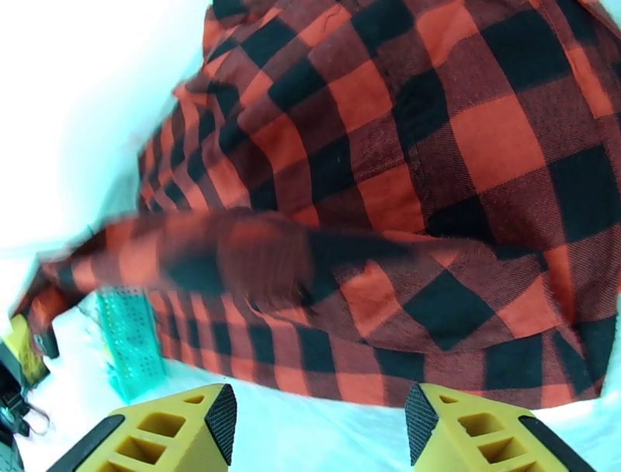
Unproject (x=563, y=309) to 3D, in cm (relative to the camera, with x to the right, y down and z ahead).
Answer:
(11.7, 3.4, 12.0)

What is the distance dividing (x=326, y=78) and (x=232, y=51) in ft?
0.298

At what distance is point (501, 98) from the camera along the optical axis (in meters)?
0.128

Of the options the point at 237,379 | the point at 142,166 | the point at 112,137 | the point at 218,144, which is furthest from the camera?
the point at 142,166

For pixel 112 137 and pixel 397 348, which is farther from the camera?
pixel 112 137

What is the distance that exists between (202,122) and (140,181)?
0.757 ft

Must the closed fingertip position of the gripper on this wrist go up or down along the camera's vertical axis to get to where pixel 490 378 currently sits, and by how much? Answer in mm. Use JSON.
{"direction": "down", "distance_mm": 28}

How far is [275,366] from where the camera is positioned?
283 mm

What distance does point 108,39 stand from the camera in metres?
0.264

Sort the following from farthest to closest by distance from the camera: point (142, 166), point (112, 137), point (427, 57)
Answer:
point (142, 166), point (112, 137), point (427, 57)

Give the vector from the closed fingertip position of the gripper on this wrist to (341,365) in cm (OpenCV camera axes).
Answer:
(1.4, 4.3, 13.6)

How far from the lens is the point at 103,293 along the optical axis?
47.2cm

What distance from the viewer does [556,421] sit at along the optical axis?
0.126 m

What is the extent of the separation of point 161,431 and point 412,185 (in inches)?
6.46

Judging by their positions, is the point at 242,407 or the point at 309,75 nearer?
the point at 309,75

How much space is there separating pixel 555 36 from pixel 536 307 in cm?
13.5

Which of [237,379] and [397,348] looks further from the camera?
[237,379]

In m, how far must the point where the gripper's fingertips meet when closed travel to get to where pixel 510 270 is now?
0.106

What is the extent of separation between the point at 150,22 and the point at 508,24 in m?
0.366

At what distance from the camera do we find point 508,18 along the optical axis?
0.368ft

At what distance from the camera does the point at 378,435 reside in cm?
21.7

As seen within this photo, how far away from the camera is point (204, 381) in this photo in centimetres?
41.2

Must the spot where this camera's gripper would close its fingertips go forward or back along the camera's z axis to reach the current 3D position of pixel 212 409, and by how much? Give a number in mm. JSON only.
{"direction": "back", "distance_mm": 18}

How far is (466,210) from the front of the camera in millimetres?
152

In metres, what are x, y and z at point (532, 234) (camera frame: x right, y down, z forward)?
(0.101, -0.002, 0.130)

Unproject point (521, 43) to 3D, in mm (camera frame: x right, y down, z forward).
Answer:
(99, -96, 113)

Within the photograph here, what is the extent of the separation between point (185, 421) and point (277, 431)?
292mm
